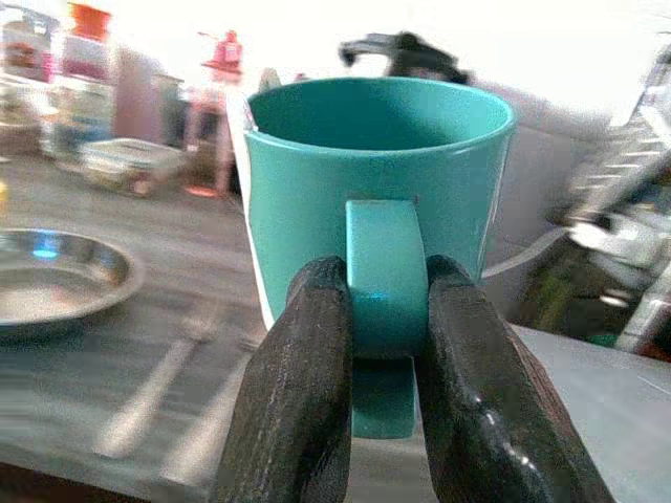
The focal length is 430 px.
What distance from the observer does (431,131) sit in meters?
0.157

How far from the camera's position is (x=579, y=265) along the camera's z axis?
68.2 cm

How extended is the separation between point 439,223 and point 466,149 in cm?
1.9

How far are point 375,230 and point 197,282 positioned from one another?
37.4 centimetres

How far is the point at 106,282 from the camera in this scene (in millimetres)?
364

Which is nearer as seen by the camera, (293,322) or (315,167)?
(293,322)

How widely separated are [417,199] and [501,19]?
858 mm

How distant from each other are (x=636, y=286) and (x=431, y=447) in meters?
0.614

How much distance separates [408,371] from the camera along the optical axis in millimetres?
80

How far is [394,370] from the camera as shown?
0.080 m

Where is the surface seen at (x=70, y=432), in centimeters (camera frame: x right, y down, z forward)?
(-14.8, 10.5, 23.7)

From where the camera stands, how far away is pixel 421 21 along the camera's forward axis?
799 millimetres

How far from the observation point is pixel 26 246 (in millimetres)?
377

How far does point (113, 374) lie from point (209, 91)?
1.771 ft

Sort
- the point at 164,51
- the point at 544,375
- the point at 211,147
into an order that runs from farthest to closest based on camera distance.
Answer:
1. the point at 164,51
2. the point at 211,147
3. the point at 544,375

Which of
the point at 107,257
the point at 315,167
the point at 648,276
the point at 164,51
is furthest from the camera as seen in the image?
the point at 164,51

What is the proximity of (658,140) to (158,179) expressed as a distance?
751 mm

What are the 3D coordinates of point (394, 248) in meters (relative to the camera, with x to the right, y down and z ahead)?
(0.012, 0.001, 0.081)

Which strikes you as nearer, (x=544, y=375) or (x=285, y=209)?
(x=544, y=375)

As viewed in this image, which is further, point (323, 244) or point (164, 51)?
point (164, 51)

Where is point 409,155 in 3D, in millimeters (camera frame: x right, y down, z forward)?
(16, -19, 89)

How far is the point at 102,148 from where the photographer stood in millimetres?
629

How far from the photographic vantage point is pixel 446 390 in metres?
0.061
